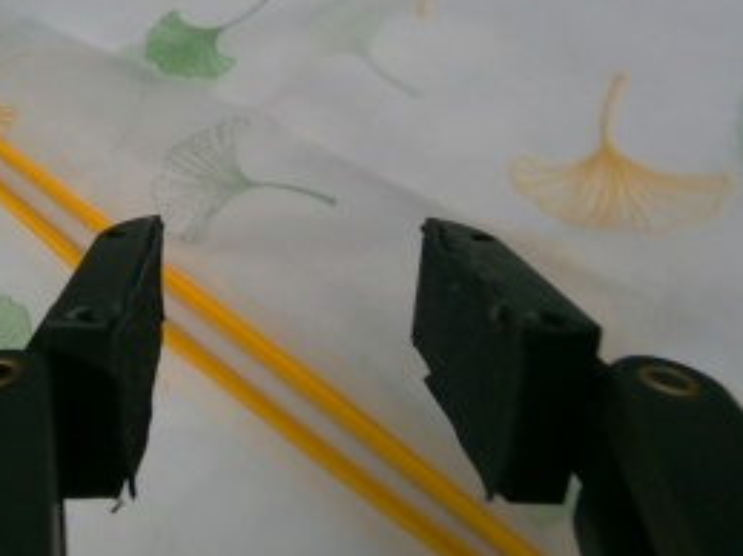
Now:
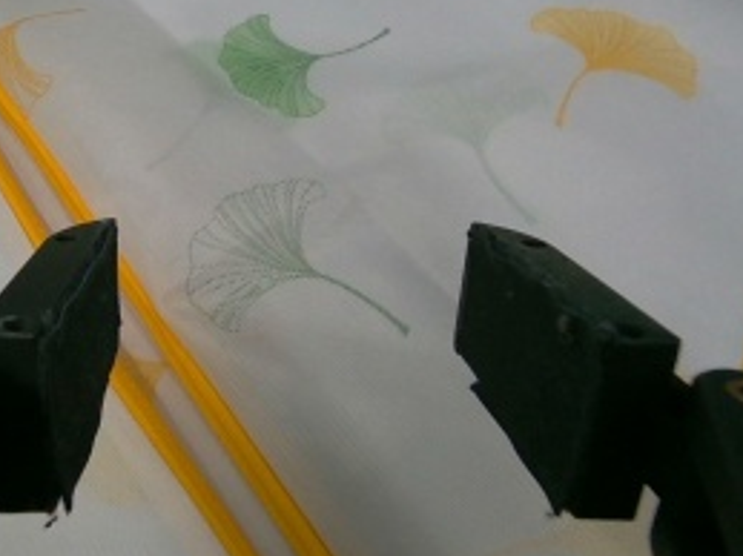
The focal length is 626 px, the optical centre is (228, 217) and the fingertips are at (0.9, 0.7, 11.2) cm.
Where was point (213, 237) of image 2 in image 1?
[169, 181]
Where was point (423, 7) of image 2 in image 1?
out of view
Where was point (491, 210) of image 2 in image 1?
[384, 97]
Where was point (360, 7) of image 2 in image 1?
out of view
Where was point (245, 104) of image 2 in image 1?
[173, 81]
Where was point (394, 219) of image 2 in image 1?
[307, 126]
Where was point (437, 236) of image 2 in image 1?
[343, 128]
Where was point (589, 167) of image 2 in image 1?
[453, 40]
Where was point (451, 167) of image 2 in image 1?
[344, 75]
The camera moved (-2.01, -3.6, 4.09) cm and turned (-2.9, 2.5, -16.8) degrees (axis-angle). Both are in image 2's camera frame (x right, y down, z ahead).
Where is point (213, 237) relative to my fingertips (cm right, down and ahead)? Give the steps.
In image 1: (169, 181)
Lens distortion: small
Without the rotation = (169, 181) rotated by (2.9, -2.5, 16.8) degrees = (159, 130)
Parallax in y = 130 - 237 = -107 px
Pixels from centre = 130 - 217 = -87 px
Depth = (focal length · move down - pixels from centre · move ahead) / parallax = (626 · (-3.6) - (-87) · 4.09) / (-107) = (-2253.6 - (-355.83)) / (-107) = -1897.77 / (-107) = 17.7 cm
Right of the camera = (x - centre x) · depth / focal length = (213 - 228) · 17.7 / 626 = -0.4 cm
Down from the camera = (y - centre y) · depth / focal length = (237 - 217) · 17.7 / 626 = 0.6 cm
From the fingertips = (right, down, depth) - fingertips = (-0.4, 0.6, 17.7) - (0.9, 0.7, 11.2) = (-1.3, -0.1, 6.5) cm
Would the fingertips close on that exact spot? no
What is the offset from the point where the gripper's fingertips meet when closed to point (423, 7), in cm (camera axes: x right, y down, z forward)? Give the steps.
In image 1: out of view, so can't triangulate
Depth ≈ 22.7 cm
Right of the camera = (x - centre x) · depth / focal length = (423 - 228) · 22.7 / 626 = 7.1 cm
Down from the camera = (y - centre y) · depth / focal length = (7 - 217) · 22.7 / 626 = -7.6 cm
From the fingertips = (right, down, depth) - fingertips = (7.1, -7.6, 22.7) - (0.9, 0.7, 11.2) = (6.2, -8.3, 11.5) cm
Would the fingertips close on that exact spot? no
